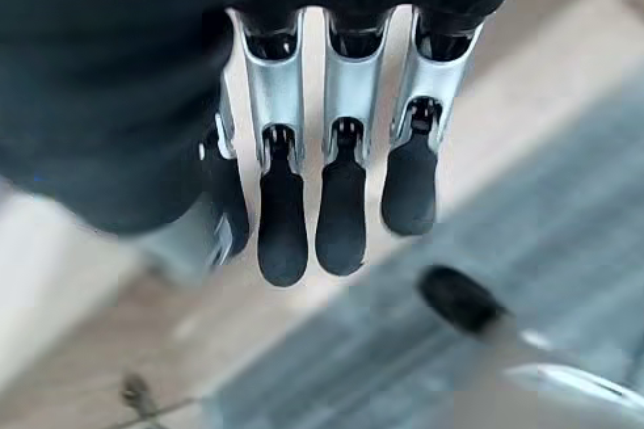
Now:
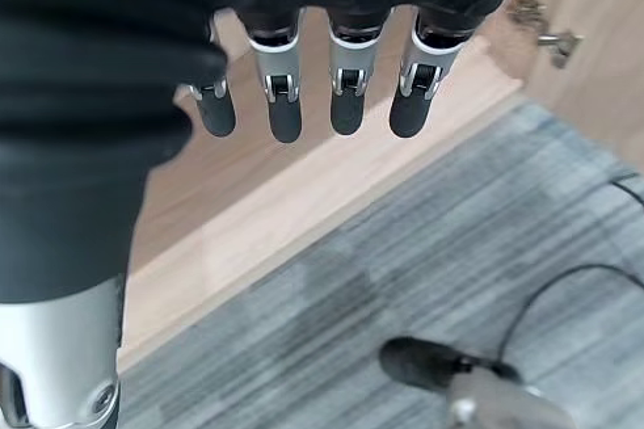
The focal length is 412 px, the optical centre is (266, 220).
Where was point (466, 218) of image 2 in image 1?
[594, 197]
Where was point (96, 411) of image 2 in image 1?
on the gripper
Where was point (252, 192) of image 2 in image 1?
hidden
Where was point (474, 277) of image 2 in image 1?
[608, 265]
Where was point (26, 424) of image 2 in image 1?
on the gripper
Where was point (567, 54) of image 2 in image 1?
out of view
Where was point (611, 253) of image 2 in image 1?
out of view
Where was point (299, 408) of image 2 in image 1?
[415, 414]
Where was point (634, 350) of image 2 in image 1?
out of view
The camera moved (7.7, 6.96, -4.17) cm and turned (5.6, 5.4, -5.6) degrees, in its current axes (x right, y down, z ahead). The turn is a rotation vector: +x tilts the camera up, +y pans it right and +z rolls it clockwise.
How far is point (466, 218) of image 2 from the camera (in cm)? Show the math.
In image 1: (594, 197)
Lens distortion: small
Without the rotation = (594, 197) rotated by (-5.6, -5.4, 5.6) degrees = (534, 266)
Parallax in x = 534 − 466 = 68 px
Pixels from centre = 534 − 266 = 268 px
Depth = (focal length × move right − pixels from centre × move ahead) / parallax = (412 × 7.7 − 268 × (-4.17)) / 68 = (3172.4 − (-1117.56)) / 68 = 4289.96 / 68 = 63.1 cm
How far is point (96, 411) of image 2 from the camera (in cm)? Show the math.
In image 1: it moves with the camera, so can't triangulate
Estimated depth ≈ 8.7 cm
